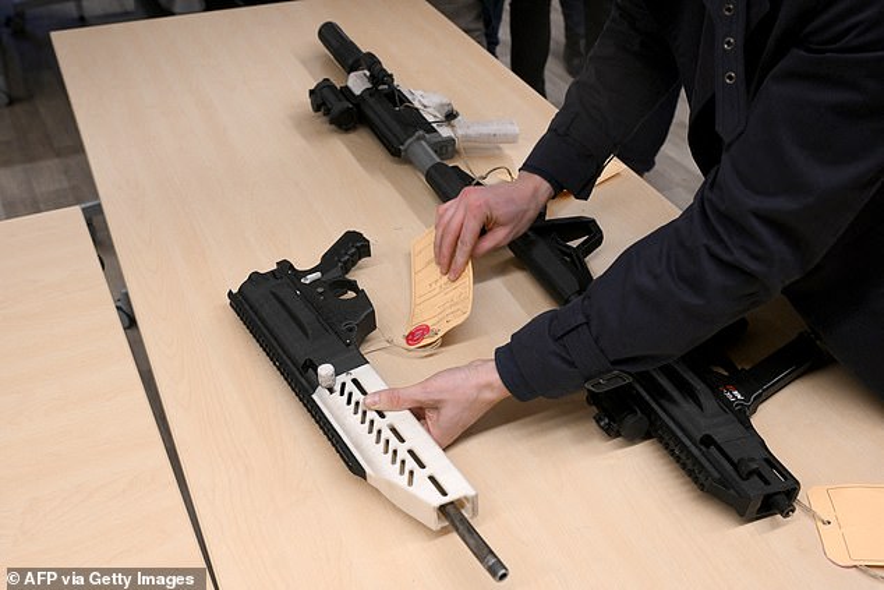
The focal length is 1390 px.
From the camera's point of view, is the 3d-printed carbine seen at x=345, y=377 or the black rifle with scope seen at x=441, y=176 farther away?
the black rifle with scope
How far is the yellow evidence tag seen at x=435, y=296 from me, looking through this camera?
1.8 m
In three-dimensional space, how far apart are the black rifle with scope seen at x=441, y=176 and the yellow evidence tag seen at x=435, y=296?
0.3 m
